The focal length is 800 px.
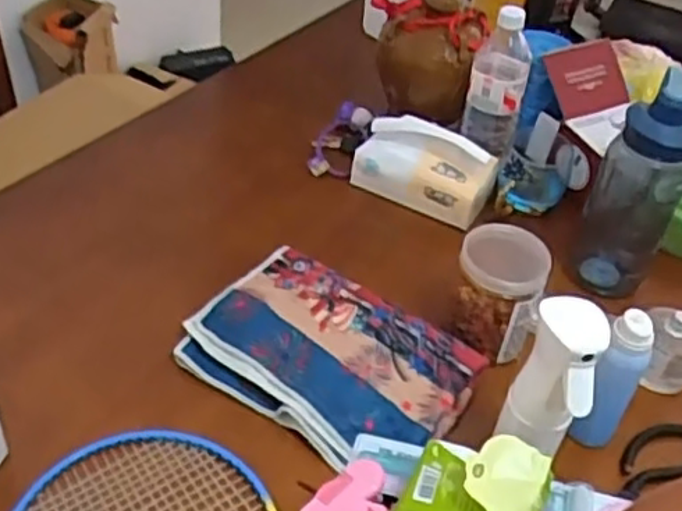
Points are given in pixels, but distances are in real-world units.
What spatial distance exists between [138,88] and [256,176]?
57.0 centimetres

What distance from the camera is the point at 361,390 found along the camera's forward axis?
770 mm

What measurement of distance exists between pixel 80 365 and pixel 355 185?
1.325 ft

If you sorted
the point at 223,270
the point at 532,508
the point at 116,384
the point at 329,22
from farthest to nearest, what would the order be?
the point at 329,22 → the point at 223,270 → the point at 116,384 → the point at 532,508

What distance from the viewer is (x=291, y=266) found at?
86.8 cm

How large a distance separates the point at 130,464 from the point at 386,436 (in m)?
0.226

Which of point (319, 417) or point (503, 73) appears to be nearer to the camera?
point (319, 417)

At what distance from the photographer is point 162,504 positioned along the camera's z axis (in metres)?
0.680

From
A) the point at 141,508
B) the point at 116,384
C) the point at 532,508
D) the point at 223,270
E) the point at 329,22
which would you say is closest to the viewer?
the point at 532,508

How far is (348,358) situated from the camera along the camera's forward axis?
30.98 inches

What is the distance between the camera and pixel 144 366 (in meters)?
0.805

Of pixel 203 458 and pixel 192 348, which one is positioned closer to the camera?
pixel 203 458

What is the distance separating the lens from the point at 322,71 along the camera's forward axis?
1205 mm

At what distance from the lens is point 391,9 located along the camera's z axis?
1022 millimetres

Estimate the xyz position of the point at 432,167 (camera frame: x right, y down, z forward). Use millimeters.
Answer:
(110, -106, 960)

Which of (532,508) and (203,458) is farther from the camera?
(203,458)

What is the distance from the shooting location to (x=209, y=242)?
92.7 cm

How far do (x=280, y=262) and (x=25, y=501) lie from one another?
339 mm

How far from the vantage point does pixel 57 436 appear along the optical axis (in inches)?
28.96

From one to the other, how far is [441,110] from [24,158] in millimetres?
754

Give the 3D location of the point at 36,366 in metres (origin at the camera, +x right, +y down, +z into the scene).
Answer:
(-0.292, 0.106, 0.778)

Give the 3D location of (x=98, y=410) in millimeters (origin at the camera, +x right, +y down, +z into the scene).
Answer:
(-225, 142, 755)

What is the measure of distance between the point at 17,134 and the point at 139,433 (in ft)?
2.750
